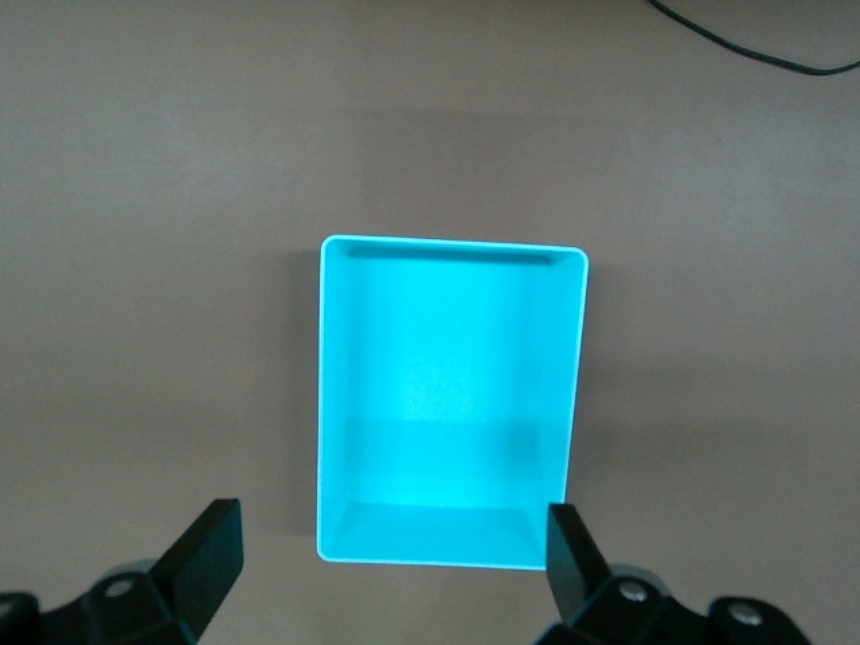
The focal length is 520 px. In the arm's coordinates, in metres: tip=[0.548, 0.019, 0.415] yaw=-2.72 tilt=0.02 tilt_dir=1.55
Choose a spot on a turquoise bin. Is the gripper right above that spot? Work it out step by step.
Turquoise bin: at (449, 339)
Spot straight below the gripper: (422, 333)
Offset right in the picture ≈ 0.028 m
Offset up in the picture ≈ -0.007 m
Picture right, in the arm's axes = (cos(yaw), sin(yaw)) = (cos(-2.72), sin(-2.72)) = (-0.912, -0.409)
Picture up, in the arm's axes = (-sin(yaw), cos(yaw)) = (0.409, -0.912)
Move = offset right × picture right + offset up × picture up = 0.028 × (-0.912, -0.409) + (-0.007) × (0.409, -0.912) = (-0.028, -0.005) m
Goal = tip + move = (0.548, 0.019) + (-0.028, -0.005) = (0.520, 0.014) m
Length of the move = √((-0.028)² + (-0.005)²) = 0.028 m
Lined up (within 0.02 m)? 0.028 ≥ 0.02, so no
